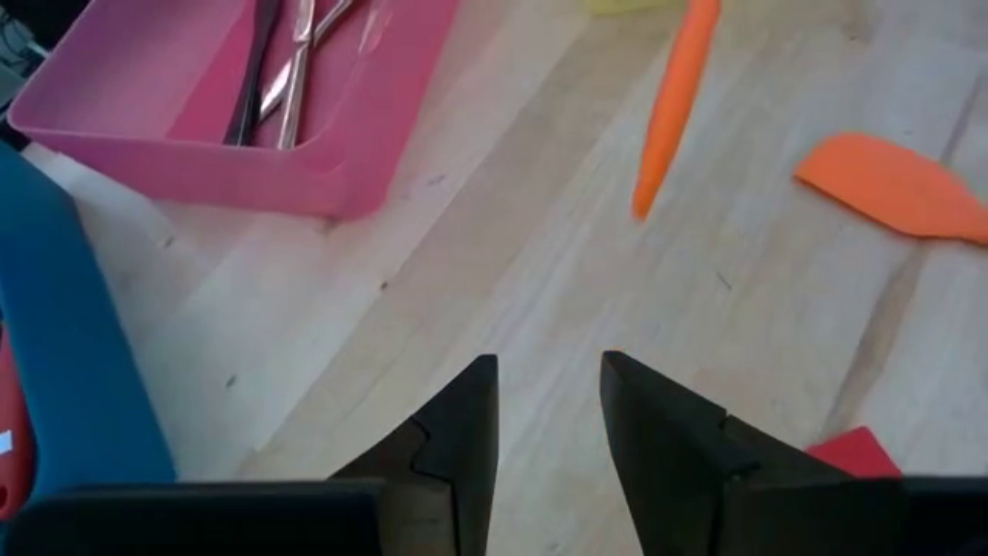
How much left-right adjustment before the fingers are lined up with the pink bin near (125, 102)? My estimate is 234 mm left.
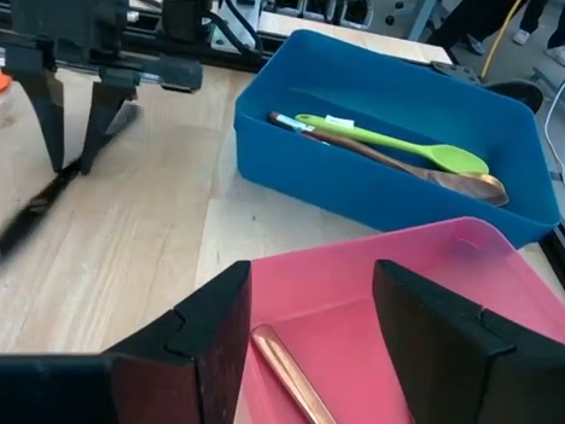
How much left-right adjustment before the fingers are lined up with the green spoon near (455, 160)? My estimate is 171 mm right.
